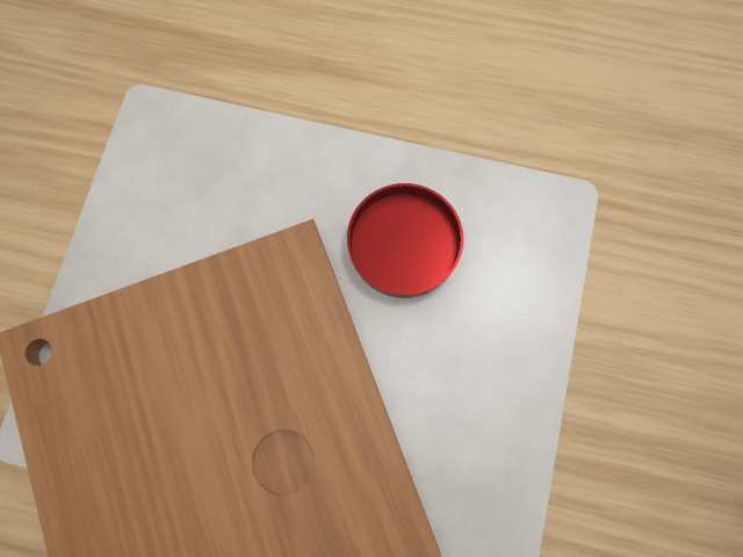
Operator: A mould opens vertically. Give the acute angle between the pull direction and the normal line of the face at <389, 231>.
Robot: 0 deg.
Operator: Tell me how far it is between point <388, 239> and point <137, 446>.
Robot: 16.8 centimeters.
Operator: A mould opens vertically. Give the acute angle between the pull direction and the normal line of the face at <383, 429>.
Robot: 0 deg.
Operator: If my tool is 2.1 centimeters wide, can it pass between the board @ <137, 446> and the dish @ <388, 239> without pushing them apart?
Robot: No.
